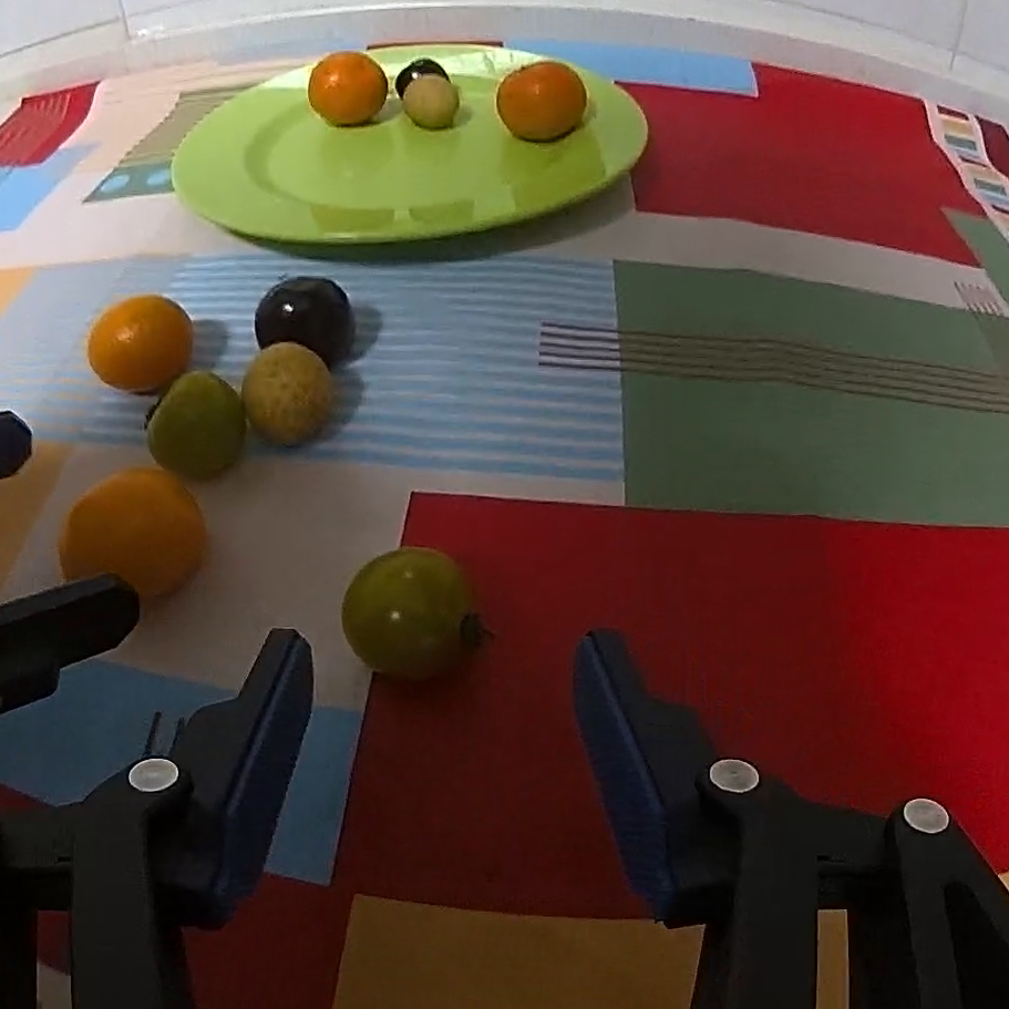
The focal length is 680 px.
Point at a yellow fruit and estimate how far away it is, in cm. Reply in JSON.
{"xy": [287, 392], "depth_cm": 17.7}
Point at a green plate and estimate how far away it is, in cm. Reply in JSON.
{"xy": [263, 167], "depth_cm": 29.1}
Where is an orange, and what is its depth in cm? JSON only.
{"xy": [133, 527], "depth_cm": 14.3}
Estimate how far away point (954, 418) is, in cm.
18.2
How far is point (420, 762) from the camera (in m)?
0.133
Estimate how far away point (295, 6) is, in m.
0.372
